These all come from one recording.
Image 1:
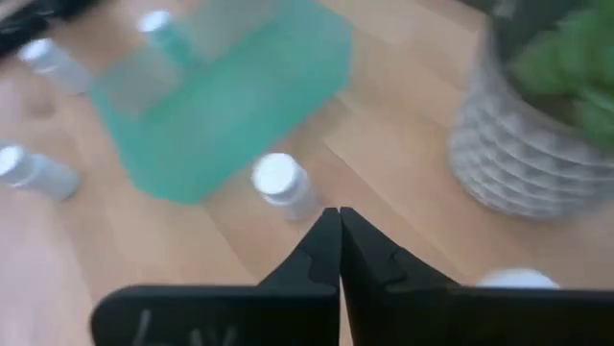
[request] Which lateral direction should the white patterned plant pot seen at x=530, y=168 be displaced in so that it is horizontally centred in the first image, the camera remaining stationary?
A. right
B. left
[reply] B. left
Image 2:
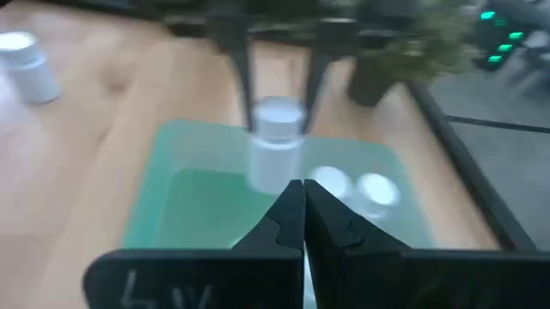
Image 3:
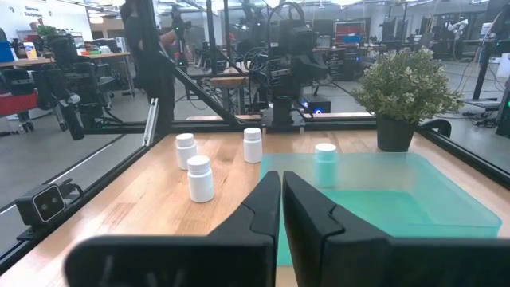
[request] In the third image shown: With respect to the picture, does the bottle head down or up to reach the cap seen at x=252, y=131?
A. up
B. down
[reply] A. up
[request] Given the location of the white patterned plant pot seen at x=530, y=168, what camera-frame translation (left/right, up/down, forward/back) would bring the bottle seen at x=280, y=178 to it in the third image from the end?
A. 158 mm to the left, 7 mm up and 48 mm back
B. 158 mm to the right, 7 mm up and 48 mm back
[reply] B. 158 mm to the right, 7 mm up and 48 mm back
